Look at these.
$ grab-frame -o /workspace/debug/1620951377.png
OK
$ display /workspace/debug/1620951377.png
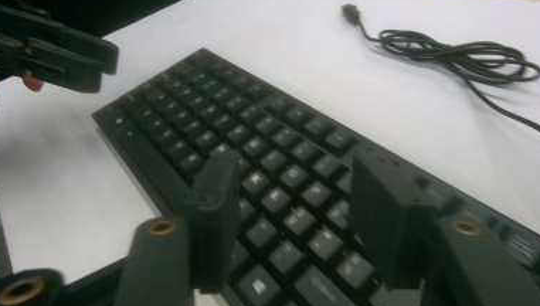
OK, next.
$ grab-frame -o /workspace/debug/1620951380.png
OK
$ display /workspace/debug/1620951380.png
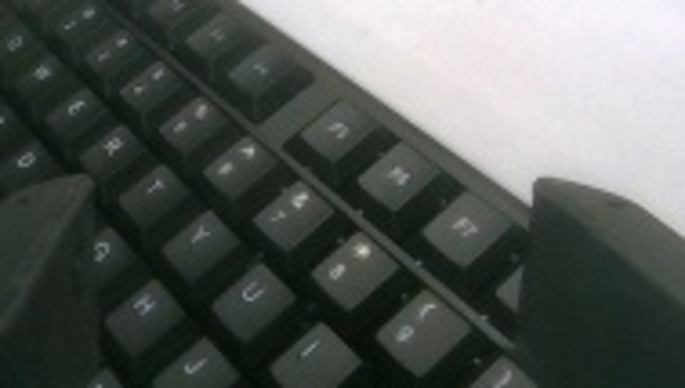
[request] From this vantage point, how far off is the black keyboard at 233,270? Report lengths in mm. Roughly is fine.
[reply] 168mm
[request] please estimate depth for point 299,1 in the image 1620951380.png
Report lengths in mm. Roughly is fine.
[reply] 241mm
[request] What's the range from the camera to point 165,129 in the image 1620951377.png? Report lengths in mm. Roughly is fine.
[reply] 242mm
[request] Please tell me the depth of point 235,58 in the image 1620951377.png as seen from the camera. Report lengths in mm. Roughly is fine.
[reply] 332mm
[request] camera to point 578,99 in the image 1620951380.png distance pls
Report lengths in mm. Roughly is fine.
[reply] 206mm
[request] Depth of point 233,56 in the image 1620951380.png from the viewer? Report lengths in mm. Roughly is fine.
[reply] 201mm
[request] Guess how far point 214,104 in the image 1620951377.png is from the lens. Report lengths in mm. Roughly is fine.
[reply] 256mm
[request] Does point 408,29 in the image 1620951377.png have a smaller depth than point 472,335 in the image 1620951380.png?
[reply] No
